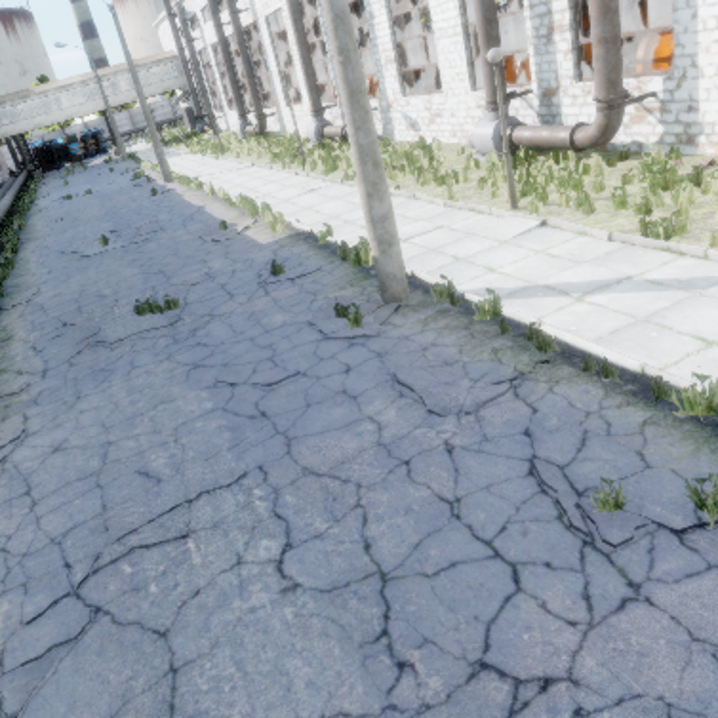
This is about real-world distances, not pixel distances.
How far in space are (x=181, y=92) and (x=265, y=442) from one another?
60.9 m

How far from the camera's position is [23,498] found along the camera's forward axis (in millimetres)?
7736

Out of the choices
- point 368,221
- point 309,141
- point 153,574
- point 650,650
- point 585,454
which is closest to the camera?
point 650,650

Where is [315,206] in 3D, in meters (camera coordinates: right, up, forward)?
(-1.41, 4.79, 18.54)

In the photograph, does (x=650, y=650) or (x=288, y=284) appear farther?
(x=288, y=284)

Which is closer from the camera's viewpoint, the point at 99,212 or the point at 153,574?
the point at 153,574

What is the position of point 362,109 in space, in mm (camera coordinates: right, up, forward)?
(36, 3928, 9298)

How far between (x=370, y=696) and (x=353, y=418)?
11.9 feet

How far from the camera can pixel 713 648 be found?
476cm

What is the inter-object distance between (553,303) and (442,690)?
6.32m

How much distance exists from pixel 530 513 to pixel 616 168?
11.8 m

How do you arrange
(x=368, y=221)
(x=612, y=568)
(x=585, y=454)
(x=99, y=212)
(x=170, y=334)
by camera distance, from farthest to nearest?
1. (x=99, y=212)
2. (x=170, y=334)
3. (x=368, y=221)
4. (x=585, y=454)
5. (x=612, y=568)

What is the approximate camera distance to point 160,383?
990 cm

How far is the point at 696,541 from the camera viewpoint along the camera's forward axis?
5.54 metres

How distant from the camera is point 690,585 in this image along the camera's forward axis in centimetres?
520

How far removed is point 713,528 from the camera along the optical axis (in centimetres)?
563

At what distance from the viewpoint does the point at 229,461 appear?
25.0 ft

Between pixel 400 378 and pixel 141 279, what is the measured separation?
10.1 m

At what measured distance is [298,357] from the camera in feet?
32.1

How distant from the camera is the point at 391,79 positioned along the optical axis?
24.2 metres

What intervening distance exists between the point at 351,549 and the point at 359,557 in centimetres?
13

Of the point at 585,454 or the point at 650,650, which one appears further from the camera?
the point at 585,454

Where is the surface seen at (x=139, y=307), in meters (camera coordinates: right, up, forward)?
(-4.90, 1.17, 12.97)
